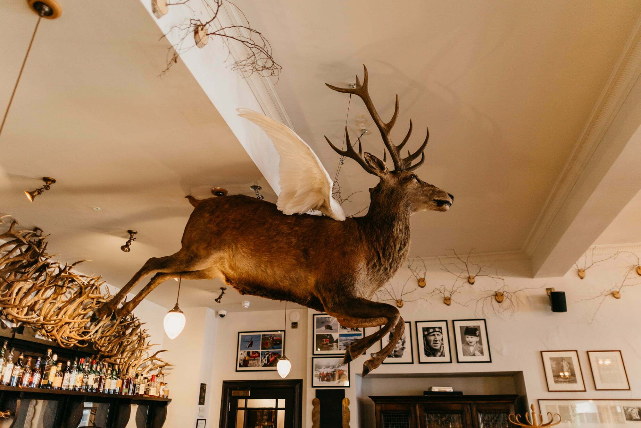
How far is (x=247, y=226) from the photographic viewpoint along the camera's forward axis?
2.20 meters

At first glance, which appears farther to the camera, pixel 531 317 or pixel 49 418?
pixel 531 317

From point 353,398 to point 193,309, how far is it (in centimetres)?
283

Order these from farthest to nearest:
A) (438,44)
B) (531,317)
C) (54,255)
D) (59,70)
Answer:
(531,317)
(54,255)
(438,44)
(59,70)

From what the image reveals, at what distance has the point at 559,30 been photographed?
2.47m

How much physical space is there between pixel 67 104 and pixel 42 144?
1.77 feet

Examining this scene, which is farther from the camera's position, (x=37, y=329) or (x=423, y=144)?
(x=37, y=329)

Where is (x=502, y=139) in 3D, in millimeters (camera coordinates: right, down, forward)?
(1429, -586, 3398)

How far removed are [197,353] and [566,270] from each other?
5.11m

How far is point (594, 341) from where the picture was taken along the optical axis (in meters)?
5.02

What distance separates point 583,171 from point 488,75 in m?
1.44

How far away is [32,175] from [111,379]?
3.09m

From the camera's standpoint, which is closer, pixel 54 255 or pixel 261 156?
pixel 261 156

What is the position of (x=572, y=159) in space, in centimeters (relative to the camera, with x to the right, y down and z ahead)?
(208, -45, 356)

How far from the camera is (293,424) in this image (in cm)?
595

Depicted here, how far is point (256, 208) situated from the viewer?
90.1 inches

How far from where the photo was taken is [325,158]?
3676mm

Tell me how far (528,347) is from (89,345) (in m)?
5.22

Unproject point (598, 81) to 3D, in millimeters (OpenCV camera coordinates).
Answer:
(1791, -855, 2779)

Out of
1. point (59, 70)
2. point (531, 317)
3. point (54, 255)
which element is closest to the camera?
point (59, 70)

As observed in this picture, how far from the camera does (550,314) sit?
5242mm

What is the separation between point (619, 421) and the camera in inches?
184

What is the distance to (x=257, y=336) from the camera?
263 inches
